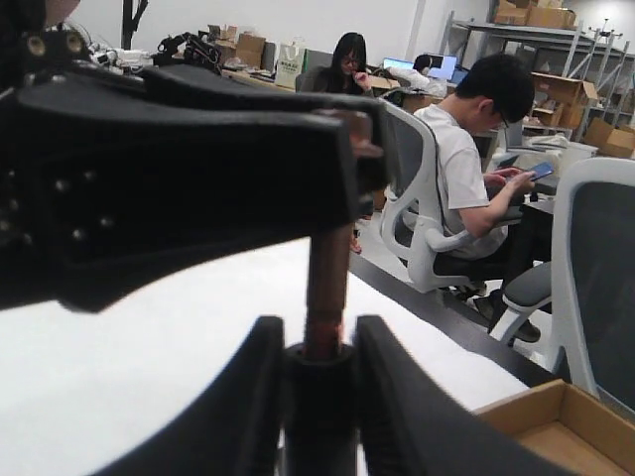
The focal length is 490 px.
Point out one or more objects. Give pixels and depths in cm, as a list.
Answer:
- black sleeve [316, 390]: 10.1 cm

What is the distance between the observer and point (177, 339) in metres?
0.502

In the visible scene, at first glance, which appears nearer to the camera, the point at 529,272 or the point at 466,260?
the point at 529,272

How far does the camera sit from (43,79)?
136mm

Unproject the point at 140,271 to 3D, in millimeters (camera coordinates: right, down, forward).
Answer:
(-41, 13, 113)

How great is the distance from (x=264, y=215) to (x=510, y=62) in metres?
1.755

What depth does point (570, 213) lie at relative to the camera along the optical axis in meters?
0.724

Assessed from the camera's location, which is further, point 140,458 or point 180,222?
point 180,222

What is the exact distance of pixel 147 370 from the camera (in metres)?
0.449

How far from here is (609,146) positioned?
5358mm

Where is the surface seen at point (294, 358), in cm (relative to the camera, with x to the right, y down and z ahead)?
(-0.5, 3.0, 10.4)

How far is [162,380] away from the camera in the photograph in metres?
0.440

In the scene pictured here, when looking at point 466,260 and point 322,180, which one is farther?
point 466,260

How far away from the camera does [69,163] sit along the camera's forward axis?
106 mm

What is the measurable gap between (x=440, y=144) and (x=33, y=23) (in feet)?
5.339

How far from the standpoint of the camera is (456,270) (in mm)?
1945

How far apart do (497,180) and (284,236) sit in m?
1.899

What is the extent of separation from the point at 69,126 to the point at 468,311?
2253 mm
